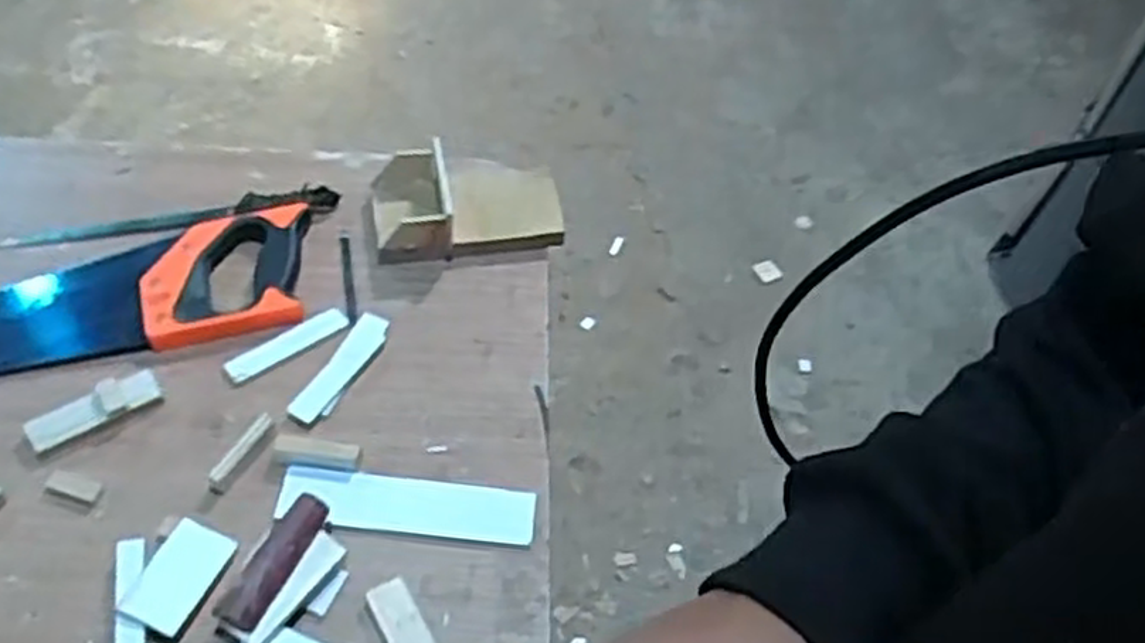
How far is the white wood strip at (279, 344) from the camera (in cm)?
81.2
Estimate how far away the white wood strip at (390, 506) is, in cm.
73.4
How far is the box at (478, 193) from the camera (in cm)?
89.0
